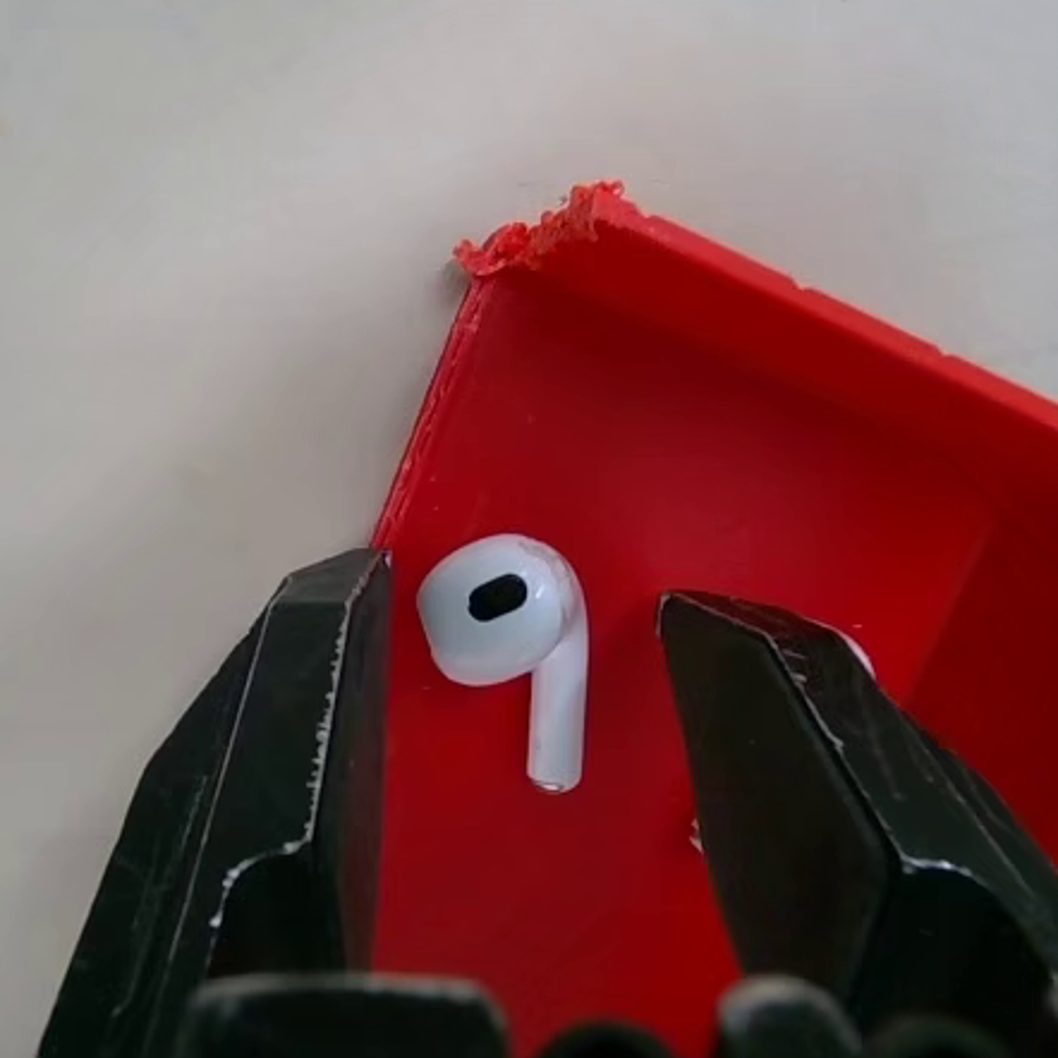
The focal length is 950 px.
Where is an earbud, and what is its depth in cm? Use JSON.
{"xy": [503, 604], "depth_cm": 9.8}
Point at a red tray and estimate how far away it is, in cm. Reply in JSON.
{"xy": [666, 412], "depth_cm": 10.3}
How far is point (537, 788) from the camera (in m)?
0.110
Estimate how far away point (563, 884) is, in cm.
11.2
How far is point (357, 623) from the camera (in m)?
0.090
